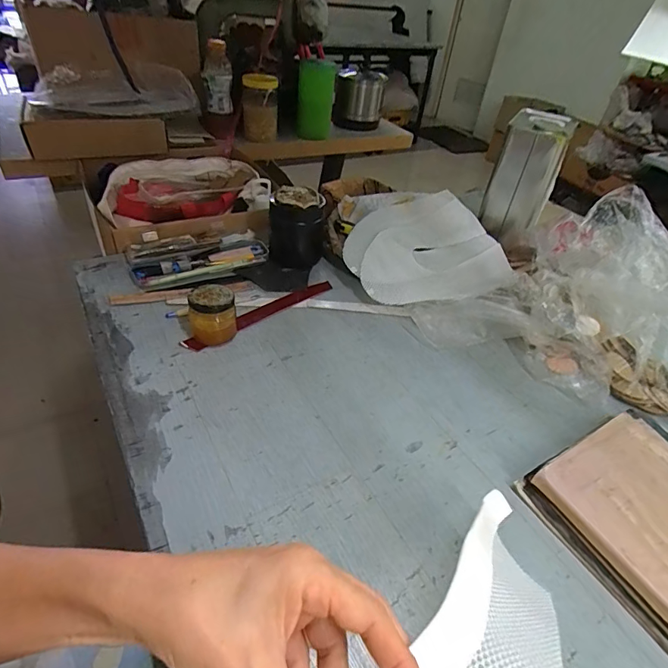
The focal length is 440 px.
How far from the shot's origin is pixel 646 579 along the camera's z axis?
0.376 metres

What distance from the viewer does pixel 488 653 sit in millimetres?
234

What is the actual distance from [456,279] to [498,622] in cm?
51.8

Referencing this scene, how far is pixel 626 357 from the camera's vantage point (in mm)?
627

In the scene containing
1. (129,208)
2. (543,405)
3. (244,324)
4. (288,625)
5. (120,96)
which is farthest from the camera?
(120,96)

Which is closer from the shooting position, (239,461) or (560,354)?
(239,461)

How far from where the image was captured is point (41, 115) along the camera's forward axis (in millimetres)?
867

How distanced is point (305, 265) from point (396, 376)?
0.910 feet

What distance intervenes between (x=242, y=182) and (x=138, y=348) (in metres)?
0.438

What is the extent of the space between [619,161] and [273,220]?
1624 millimetres

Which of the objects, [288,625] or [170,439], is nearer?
[288,625]

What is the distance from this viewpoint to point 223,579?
0.218 metres

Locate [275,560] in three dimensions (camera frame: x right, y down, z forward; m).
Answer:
(-0.030, 0.117, 0.226)

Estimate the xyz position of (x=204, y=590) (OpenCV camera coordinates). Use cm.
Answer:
(-6.3, 12.5, 21.3)

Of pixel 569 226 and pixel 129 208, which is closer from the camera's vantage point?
pixel 569 226

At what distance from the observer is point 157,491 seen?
0.435 meters

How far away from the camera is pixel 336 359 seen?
597 mm

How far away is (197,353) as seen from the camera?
1.905 feet

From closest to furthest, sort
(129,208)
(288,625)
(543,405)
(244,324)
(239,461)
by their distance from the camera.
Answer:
(288,625), (239,461), (543,405), (244,324), (129,208)

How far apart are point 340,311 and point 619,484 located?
41.2 centimetres

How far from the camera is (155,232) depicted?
0.744 metres

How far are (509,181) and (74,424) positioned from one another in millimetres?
1343

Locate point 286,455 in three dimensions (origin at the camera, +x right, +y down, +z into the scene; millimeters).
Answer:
(-52, 133, 480)
